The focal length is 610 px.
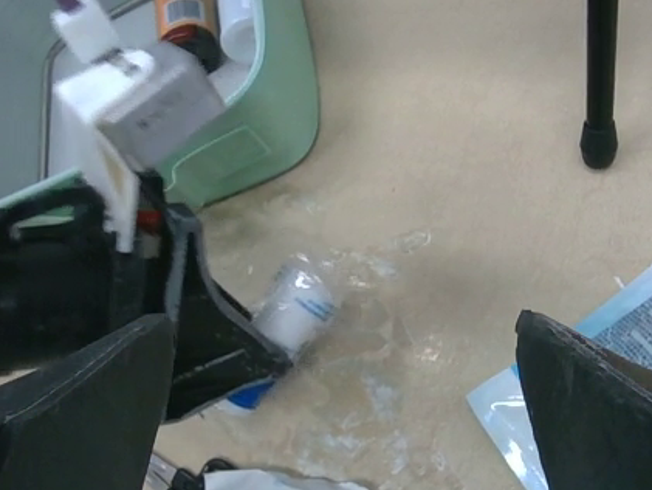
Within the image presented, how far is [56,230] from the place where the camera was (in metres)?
0.234

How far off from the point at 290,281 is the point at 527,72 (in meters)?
0.189

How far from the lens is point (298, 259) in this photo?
1.262ft

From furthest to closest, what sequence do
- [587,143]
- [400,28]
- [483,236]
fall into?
[400,28], [483,236], [587,143]

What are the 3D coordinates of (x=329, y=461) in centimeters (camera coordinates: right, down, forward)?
(0.2, 11.9, 33.2)

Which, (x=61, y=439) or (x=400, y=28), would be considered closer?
(x=61, y=439)

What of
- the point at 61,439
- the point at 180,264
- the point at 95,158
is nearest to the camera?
the point at 61,439

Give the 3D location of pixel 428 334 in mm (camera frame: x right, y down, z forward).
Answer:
(56, 49, 333)

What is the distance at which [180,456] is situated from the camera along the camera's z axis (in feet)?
1.220

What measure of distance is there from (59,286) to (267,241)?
0.601ft

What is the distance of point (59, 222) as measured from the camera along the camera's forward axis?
23.5cm

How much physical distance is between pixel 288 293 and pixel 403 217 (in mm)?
88

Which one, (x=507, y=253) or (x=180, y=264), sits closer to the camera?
(x=180, y=264)

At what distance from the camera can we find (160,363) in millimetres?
142

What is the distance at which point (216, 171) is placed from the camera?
0.384m

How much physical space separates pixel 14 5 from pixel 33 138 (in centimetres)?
10.9

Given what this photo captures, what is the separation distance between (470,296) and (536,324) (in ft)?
0.656

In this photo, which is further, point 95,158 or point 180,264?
point 180,264

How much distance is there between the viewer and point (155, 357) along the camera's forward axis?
0.138m

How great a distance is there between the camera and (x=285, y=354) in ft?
1.034

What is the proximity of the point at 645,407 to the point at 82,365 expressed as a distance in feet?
0.298

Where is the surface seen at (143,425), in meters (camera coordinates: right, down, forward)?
(-0.039, 0.038, 0.130)

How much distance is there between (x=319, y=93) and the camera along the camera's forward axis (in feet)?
1.386
